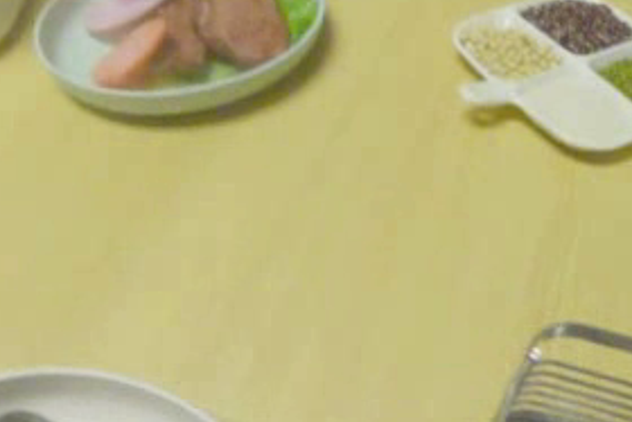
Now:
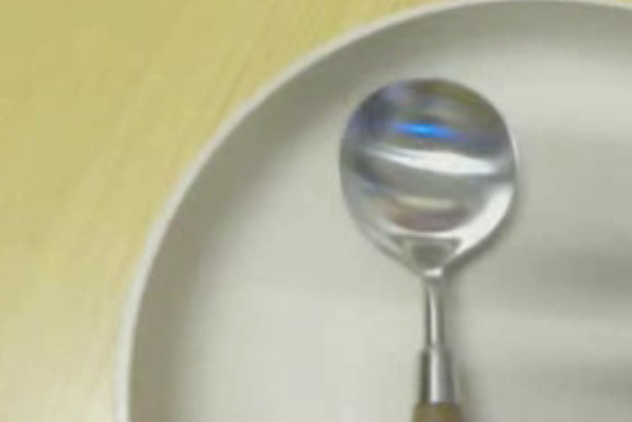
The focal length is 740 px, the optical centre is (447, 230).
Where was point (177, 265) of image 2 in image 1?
out of view
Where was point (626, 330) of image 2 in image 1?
out of view
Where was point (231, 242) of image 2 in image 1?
out of view
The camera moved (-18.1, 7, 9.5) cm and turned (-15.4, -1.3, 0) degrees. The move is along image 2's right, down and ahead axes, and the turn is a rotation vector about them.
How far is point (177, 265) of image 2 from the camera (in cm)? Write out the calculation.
Same point in image 1: out of view, so can't triangulate
Depth by eye: about 16.2 cm
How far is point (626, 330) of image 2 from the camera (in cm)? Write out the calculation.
Same point in image 1: out of view, so can't triangulate
Depth by eye: about 18.3 cm
